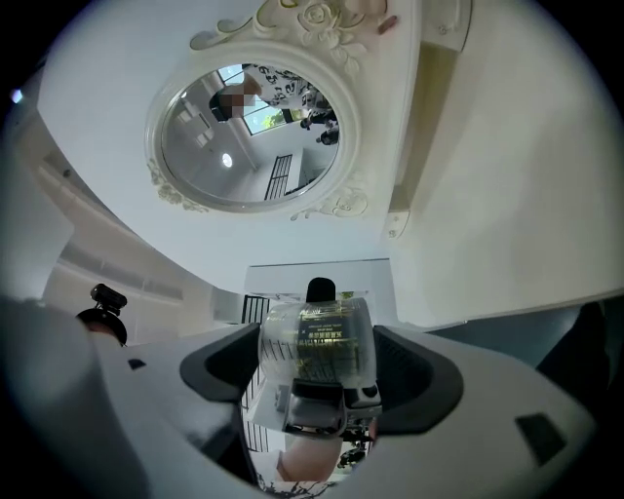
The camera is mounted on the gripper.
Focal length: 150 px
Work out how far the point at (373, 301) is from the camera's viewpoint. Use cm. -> 105.7 cm.
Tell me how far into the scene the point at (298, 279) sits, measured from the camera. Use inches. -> 48.5 in.
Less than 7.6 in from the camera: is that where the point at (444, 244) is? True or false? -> False.
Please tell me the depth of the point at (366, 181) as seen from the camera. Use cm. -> 42.1 cm.
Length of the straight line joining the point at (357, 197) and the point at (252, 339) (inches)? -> 19.7 in.
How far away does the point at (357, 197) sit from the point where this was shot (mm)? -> 480 mm.
